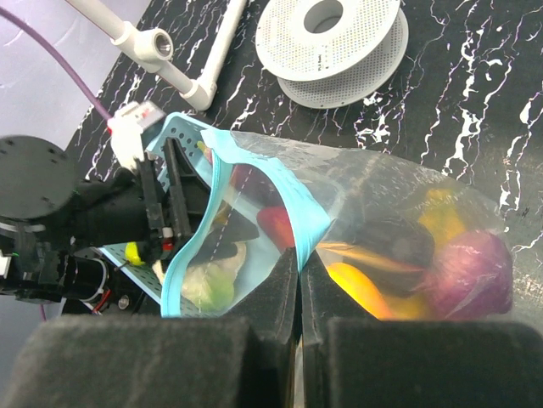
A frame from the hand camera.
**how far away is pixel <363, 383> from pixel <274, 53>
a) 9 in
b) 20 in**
b

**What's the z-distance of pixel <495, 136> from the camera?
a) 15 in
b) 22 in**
a

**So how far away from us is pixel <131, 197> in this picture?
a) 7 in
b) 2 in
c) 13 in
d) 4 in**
c

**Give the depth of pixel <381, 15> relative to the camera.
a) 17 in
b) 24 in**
a

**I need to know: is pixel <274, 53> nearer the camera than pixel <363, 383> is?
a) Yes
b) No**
b

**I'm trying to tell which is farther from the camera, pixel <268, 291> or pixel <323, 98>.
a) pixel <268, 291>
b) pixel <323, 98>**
b

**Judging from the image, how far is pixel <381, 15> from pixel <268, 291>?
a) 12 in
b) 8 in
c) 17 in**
c

